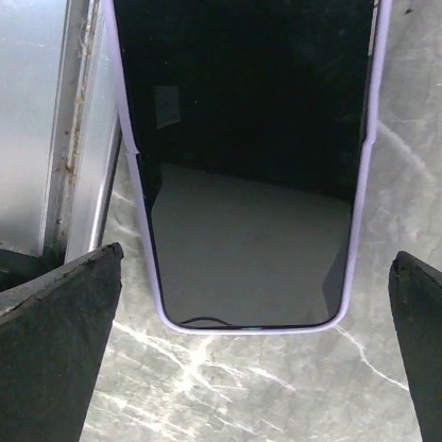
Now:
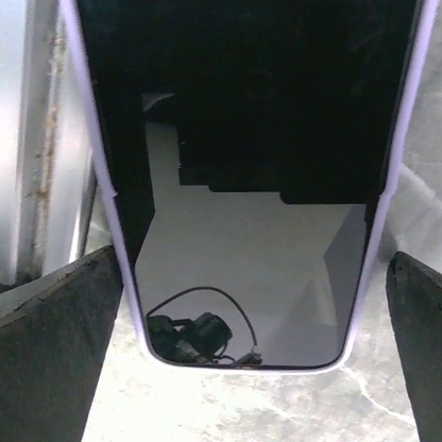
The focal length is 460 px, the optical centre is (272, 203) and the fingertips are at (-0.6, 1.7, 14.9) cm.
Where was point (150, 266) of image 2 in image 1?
[165, 225]
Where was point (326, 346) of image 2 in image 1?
[325, 302]
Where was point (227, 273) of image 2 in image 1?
[233, 230]
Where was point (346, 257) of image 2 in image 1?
[338, 215]
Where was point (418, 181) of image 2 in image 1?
[395, 137]
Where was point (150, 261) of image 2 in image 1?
[165, 221]
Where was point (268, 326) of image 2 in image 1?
[271, 283]
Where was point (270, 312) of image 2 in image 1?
[273, 269]
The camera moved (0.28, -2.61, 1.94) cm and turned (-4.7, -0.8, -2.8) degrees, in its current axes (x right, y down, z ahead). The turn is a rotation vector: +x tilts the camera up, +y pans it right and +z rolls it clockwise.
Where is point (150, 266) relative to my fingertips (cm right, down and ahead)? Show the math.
Match in image 1: (165, 225)
Lens distortion: small
With the camera's turn undone = (165, 225) rotated by (4.7, 0.8, 2.8) degrees = (172, 182)
Shift in y = 182 - 266 = -84 px
Pixels from centre = 182 - 203 = -21 px
Depth = (focal length * move down - pixels from centre * move ahead) / shift = (460 * (-2.61) - (-21) * 1.94) / (-84) = (-1200.6 - (-40.74)) / (-84) = -1159.86 / (-84) = 13.8 cm
Right of the camera = (x - centre x) * depth / focal length = (150 - 272) * 13.8 / 460 = -3.7 cm
Down from the camera = (y - centre y) * depth / focal length = (266 - 203) * 13.8 / 460 = 1.9 cm
From the fingertips = (right, down, depth) - fingertips = (-3.7, 1.9, 13.8) - (-0.6, 1.7, 14.9) = (-3.1, 0.2, -1.1) cm
Would the fingertips close on that exact spot? maybe
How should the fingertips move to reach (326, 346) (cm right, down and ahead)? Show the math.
Match in image 1: (325, 302)
Lens distortion: small
With the camera's turn undone = (325, 302) rotated by (4.7, 0.8, 2.8) degrees = (327, 266)
Shift in y = 266 - 346 = -80 px
Pixels from centre = 266 - 203 = 63 px
Depth = (focal length * move down - pixels from centre * move ahead) / shift = (460 * (-2.61) - 63 * 1.94) / (-80) = (-1200.6 - 122.22) / (-80) = -1322.82 / (-80) = 16.5 cm
Right of the camera = (x - centre x) * depth / focal length = (326 - 272) * 16.5 / 460 = 1.9 cm
Down from the camera = (y - centre y) * depth / focal length = (346 - 203) * 16.5 / 460 = 5.1 cm
From the fingertips = (right, down, depth) - fingertips = (1.9, 5.1, 16.5) - (-0.6, 1.7, 14.9) = (2.5, 3.4, 1.6) cm
Would the fingertips close on that exact spot? no
